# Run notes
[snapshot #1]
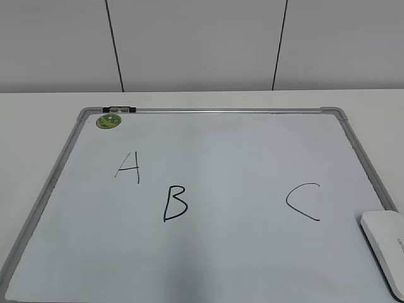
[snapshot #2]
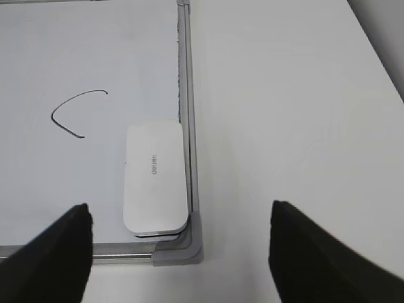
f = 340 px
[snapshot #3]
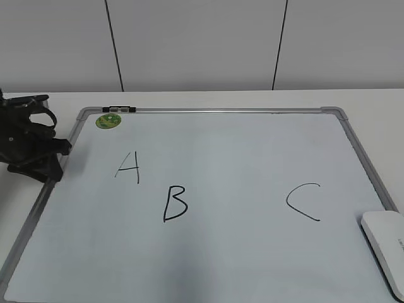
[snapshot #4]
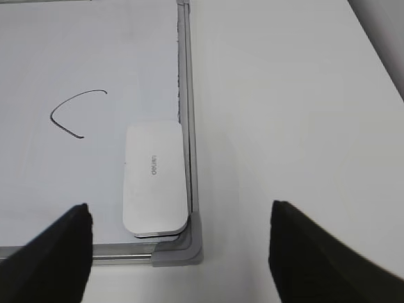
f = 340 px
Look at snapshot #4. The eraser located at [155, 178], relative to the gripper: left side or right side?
left
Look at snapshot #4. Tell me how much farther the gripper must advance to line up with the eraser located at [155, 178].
approx. 20.1 centimetres
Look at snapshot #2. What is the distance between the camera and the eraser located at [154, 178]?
approx. 34.2 centimetres
